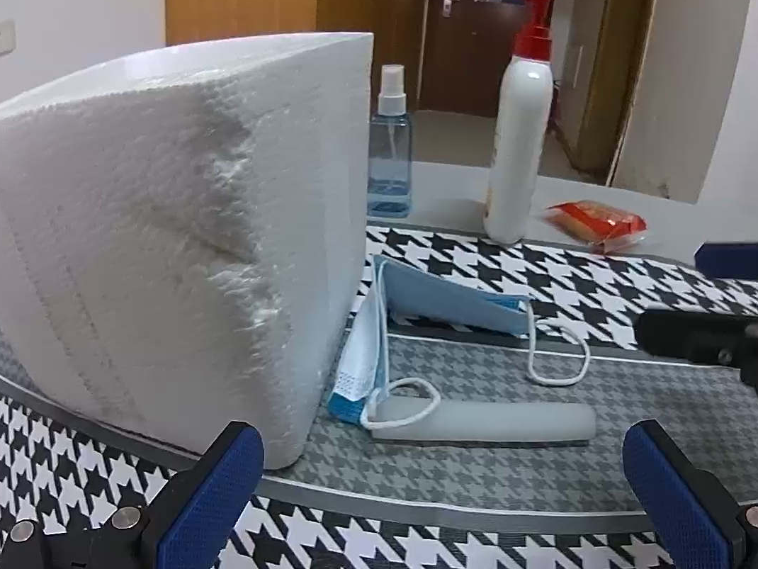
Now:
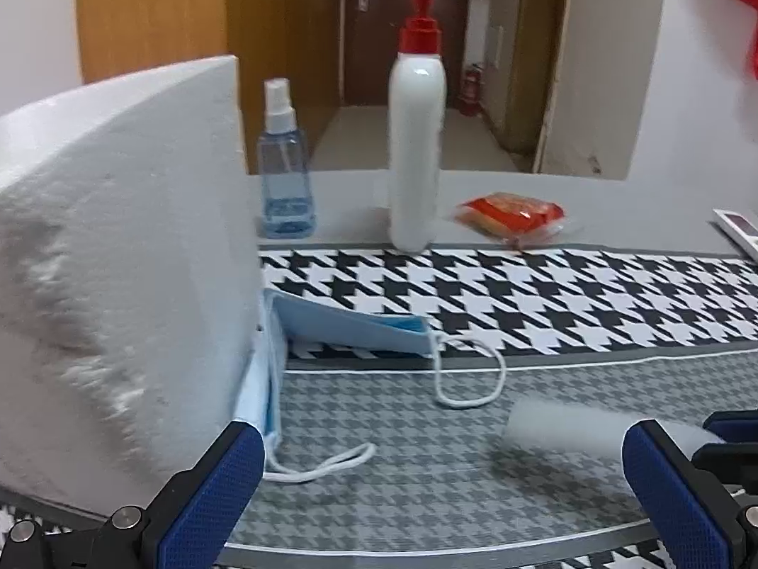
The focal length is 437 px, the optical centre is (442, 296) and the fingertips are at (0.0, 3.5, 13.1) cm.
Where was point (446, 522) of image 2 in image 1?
[530, 485]
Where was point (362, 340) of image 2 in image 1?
[460, 314]
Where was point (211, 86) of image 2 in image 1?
[355, 54]
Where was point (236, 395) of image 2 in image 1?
[340, 347]
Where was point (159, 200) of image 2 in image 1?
[313, 141]
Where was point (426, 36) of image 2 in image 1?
[538, 42]
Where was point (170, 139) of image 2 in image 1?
[327, 91]
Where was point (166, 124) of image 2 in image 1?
[327, 77]
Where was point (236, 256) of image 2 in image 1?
[353, 217]
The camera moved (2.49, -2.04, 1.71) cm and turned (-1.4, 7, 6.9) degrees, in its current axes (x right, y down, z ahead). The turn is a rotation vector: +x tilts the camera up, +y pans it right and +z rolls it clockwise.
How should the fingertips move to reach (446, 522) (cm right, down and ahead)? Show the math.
Match in image 1: (530, 485)
Lens distortion: too large to triangulate
Estimated depth: about 17.1 cm
Right of the camera: about 0.2 cm
Down from the camera: about 9.8 cm
From the fingertips = (right, down, depth) - fingertips = (0.2, 9.8, 17.1) - (0.0, 3.5, 13.1) = (0.2, 6.3, 4.0) cm
Between the fingers? no
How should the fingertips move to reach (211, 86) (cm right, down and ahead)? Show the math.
Match in image 1: (355, 54)
Lens distortion: too large to triangulate
Estimated depth: about 15.7 cm
Right of the camera: about -10.2 cm
Down from the camera: about -9.3 cm
From the fingertips = (right, down, depth) - fingertips = (-10.2, -9.3, 15.7) - (0.0, 3.5, 13.1) = (-10.2, -12.8, 2.6) cm
Between the fingers? no
